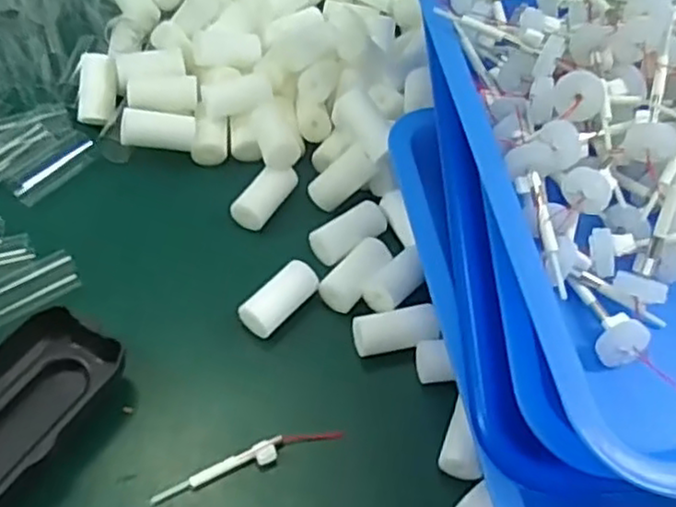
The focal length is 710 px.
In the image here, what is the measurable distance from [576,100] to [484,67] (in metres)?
0.059

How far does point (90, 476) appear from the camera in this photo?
30.9cm

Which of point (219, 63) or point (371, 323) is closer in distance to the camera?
point (371, 323)

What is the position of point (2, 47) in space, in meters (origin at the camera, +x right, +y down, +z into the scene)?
(-0.218, -0.133, 0.461)

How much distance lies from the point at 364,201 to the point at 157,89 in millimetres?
142

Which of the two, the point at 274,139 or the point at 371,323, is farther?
the point at 274,139

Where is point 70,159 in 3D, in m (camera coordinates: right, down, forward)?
(-0.157, -0.055, 0.418)

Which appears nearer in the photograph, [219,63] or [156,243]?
[156,243]

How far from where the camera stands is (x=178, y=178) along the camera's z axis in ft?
1.387

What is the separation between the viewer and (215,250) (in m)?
0.392

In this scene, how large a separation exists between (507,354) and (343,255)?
4.72 inches

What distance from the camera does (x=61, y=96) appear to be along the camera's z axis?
443 mm

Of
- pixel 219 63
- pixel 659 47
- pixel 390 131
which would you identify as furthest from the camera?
pixel 219 63

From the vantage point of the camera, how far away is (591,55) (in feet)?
1.071

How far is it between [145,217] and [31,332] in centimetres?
10.0

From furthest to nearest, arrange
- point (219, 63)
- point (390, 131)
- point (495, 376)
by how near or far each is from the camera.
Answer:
point (219, 63), point (390, 131), point (495, 376)

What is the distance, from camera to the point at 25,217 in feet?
1.281

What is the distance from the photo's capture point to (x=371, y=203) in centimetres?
40.0

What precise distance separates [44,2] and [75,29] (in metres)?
0.027

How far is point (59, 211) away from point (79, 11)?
0.505 ft

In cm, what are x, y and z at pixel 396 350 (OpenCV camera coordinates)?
(2.9, 4.8, 35.3)

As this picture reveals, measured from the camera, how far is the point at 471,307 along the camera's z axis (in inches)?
11.89

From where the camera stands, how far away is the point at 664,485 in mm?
236
